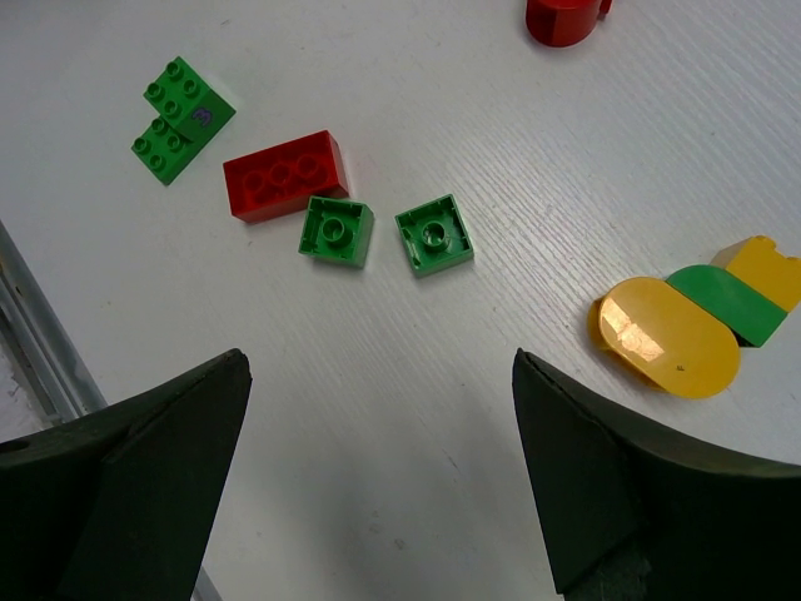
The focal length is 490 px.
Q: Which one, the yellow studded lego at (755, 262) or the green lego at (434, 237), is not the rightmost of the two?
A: the green lego
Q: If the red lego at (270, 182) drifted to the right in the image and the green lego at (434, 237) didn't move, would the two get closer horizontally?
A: yes
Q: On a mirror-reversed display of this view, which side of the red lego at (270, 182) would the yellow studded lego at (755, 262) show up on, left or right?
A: left
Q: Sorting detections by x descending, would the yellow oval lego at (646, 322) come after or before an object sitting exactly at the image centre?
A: before
